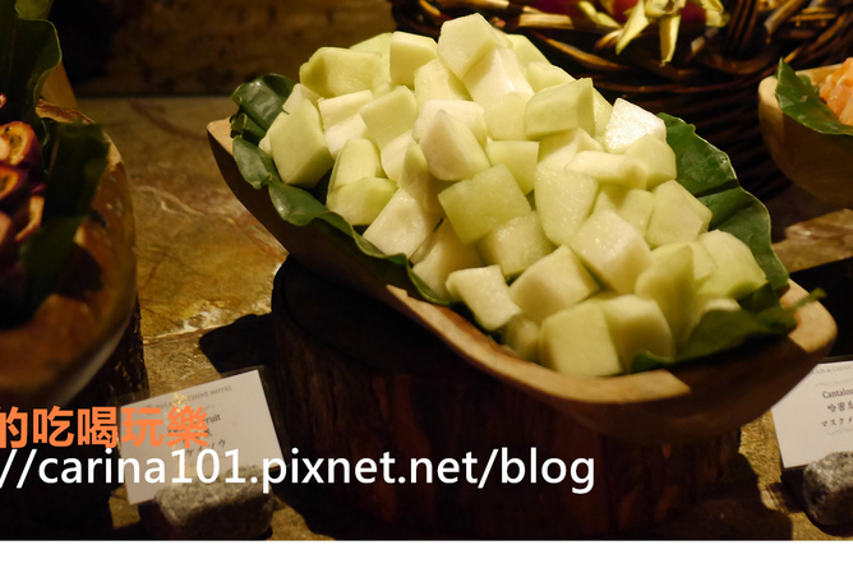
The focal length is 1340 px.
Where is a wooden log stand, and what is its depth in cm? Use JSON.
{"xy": [457, 418], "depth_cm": 73.4}
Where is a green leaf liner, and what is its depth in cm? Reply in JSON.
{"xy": [691, 175], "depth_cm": 79.5}
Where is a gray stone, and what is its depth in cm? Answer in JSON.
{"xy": [211, 509], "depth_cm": 72.5}
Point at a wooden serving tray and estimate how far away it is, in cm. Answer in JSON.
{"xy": [575, 397], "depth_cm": 63.2}
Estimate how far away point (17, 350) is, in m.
0.594
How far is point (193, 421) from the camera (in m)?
0.734
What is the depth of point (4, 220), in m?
0.615
